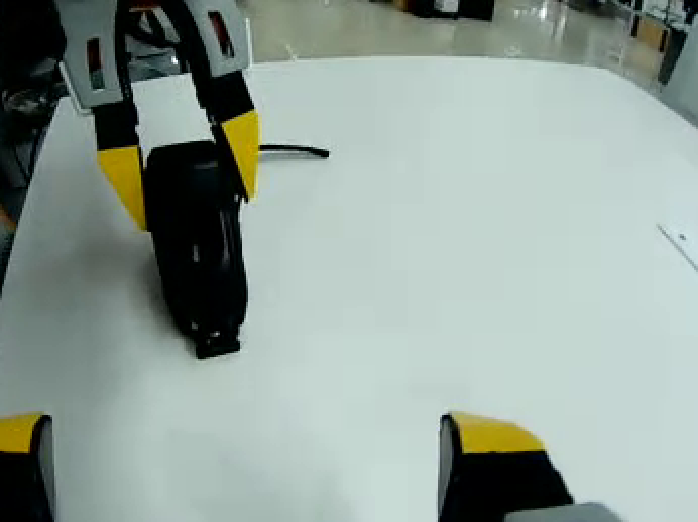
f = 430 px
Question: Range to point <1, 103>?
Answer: I'd say 102.3 centimeters.

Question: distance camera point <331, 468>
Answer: Estimated at 18.2 centimeters.

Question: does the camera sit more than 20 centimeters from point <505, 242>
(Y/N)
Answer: Y

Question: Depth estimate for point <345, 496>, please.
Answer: That's 17.3 centimeters.

